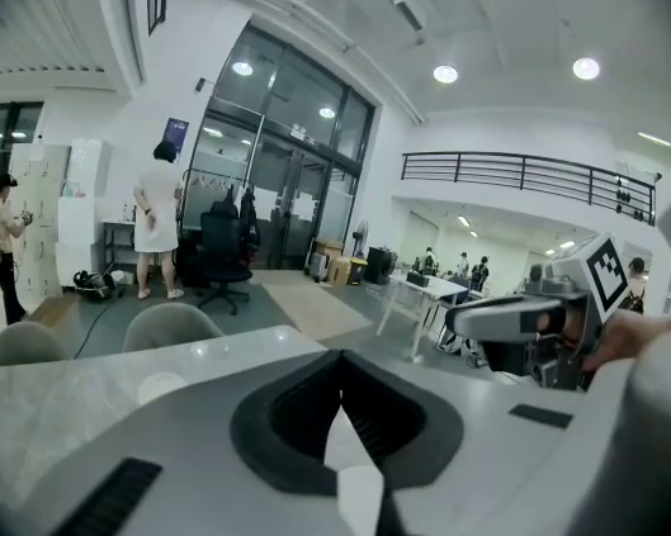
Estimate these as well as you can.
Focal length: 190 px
Which is farther away in this picture, the point at x=245, y=203 or the point at x=406, y=216?
The point at x=406, y=216.
Compute the depth of the point at x=326, y=259 in camera coordinates. Round it. Say it as you would aloud.
Twelve feet.
Please compare the point at x=279, y=337 and the point at x=439, y=316 and say which is nearer to the camera.
The point at x=279, y=337.
Does the camera see the point at x=258, y=307 from a shorter distance than the point at x=185, y=331?
No.
